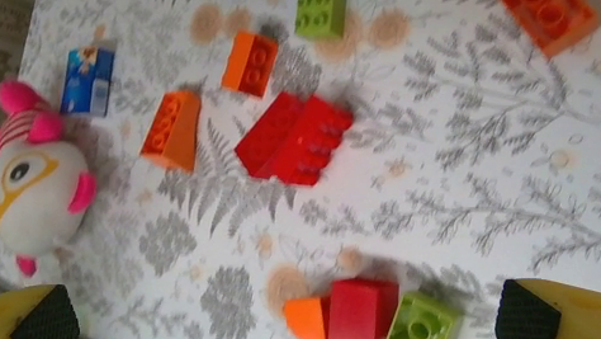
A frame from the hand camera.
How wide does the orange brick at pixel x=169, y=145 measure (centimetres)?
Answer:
approximately 4.0 cm
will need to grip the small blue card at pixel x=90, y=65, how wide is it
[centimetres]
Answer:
approximately 4.9 cm
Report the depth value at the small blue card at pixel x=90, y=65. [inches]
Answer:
approximately 20.6 in
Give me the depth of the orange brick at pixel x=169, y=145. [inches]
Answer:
approximately 16.6 in
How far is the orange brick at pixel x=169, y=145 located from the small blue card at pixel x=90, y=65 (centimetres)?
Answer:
approximately 16.8 cm
